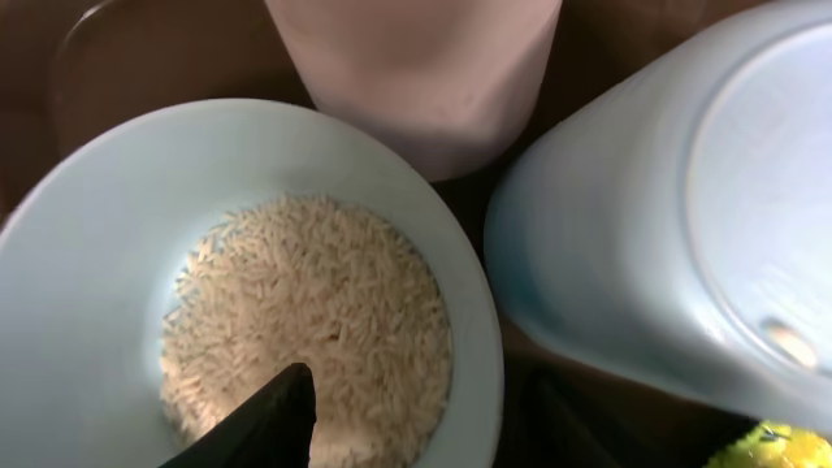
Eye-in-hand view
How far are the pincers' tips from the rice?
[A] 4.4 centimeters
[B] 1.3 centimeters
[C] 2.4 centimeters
[A]
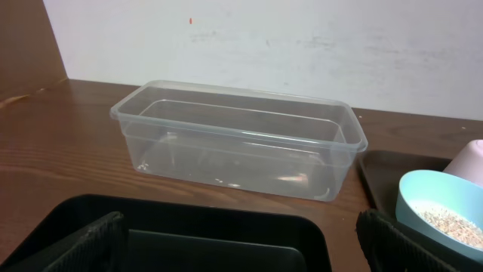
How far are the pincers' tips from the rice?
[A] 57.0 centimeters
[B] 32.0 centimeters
[B]
